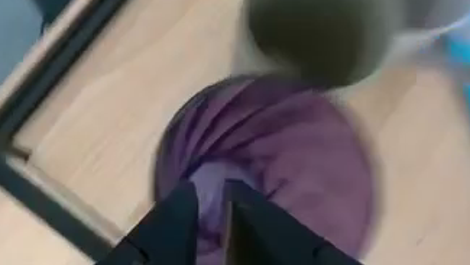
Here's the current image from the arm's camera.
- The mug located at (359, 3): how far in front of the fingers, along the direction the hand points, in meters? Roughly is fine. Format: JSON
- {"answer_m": 0.15}
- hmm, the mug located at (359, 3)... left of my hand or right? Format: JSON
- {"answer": "right"}
